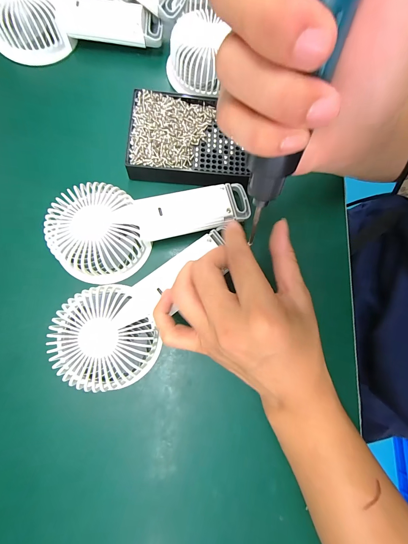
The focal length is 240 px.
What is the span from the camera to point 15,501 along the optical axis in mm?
198

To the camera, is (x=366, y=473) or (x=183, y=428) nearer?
(x=366, y=473)

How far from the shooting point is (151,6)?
26.0cm

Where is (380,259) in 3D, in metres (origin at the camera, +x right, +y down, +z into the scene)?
(0.224, -0.015, 0.308)

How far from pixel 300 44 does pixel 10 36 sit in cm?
32.5

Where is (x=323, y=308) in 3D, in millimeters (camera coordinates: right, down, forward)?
(112, 34, 228)

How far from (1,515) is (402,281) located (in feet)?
1.437

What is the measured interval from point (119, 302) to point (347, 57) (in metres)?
0.195

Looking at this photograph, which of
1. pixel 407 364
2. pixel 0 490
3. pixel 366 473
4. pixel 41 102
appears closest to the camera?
pixel 366 473

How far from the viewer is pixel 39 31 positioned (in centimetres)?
25.0

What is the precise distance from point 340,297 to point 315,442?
12.7cm

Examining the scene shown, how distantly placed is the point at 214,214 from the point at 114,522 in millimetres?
268

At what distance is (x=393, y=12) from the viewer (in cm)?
8.8

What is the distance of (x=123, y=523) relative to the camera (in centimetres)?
19.5

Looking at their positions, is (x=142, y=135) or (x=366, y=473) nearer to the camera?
(x=366, y=473)

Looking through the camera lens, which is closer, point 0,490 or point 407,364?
point 0,490

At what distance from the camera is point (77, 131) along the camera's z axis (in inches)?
10.74

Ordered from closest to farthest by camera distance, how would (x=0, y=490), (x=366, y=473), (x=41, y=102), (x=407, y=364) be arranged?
(x=366, y=473)
(x=0, y=490)
(x=407, y=364)
(x=41, y=102)

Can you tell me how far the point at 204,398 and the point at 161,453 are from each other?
0.056 meters

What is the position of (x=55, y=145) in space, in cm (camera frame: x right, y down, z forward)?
(-16.3, -13.8, 26.7)

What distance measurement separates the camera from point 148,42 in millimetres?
269

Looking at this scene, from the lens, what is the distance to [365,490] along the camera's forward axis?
0.162 meters

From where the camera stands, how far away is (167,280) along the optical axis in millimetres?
206
